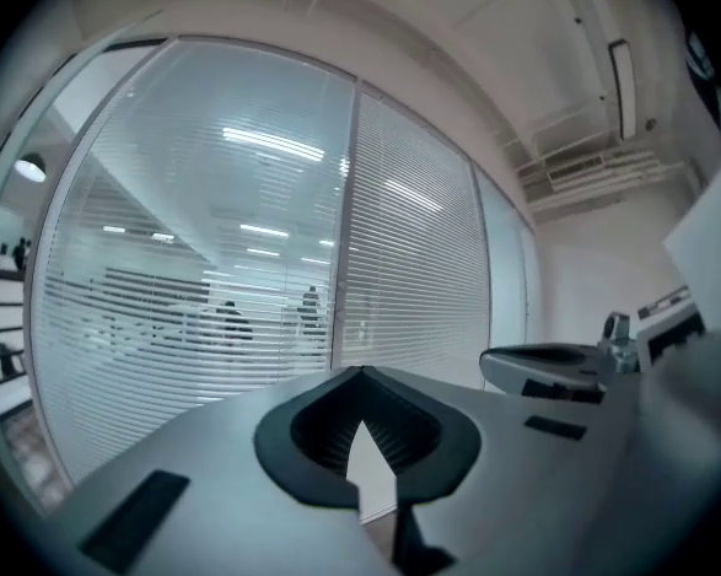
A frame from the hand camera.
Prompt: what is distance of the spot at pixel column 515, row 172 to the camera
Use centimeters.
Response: 174.7 centimetres

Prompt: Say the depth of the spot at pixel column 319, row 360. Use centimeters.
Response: 52.3 centimetres

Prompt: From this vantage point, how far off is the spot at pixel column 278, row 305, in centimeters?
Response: 48.3 centimetres

